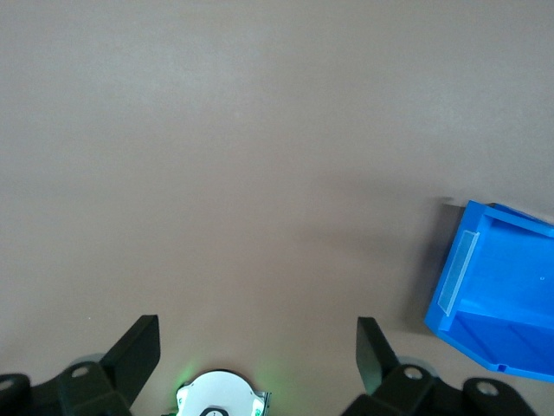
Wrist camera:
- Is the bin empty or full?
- It looks empty.
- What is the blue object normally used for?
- It is normally used for holding and storing small items.
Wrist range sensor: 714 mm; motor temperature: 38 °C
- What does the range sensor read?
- The wrist range sensor reads 714 mm.
- Tell me the distance from the viewpoint to the blue bin near (499, 294).
- 0.638 m
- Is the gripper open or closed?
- Open.
